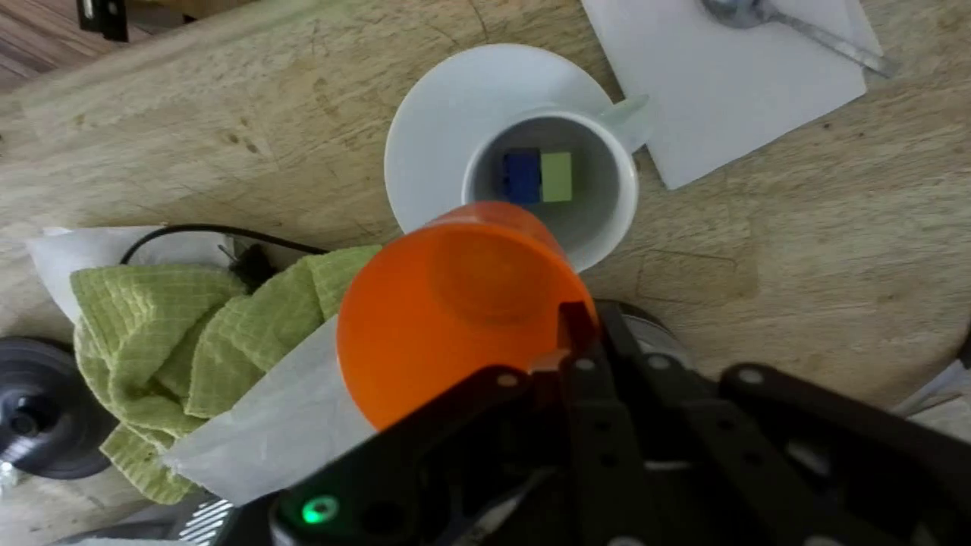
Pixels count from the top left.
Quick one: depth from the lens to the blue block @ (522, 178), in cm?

Approximately 36.6 centimeters

